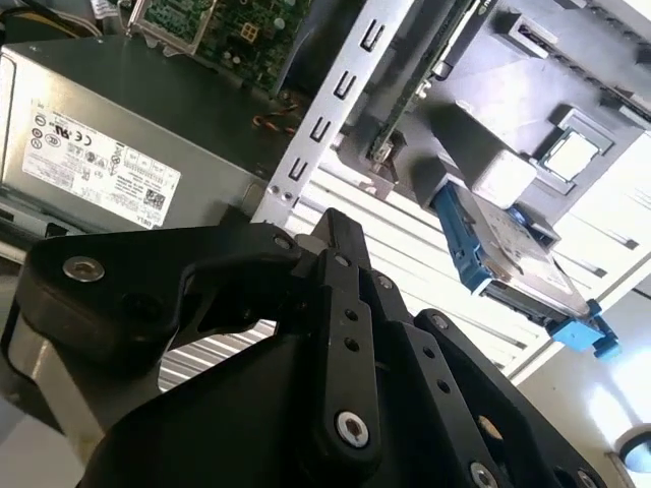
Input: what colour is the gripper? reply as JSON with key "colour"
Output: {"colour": "black"}
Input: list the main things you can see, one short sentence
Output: I can see a gripper, a metal box with a white label, a green circuit board, a perforated metal bar and a hard drive in a blue holder.
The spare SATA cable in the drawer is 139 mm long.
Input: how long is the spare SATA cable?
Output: The spare SATA cable is 139 mm long.
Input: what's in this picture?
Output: A black robot gripper is in front of an opened computer chassis with its internal parts showing.
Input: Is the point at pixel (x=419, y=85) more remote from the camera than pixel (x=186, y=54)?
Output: no
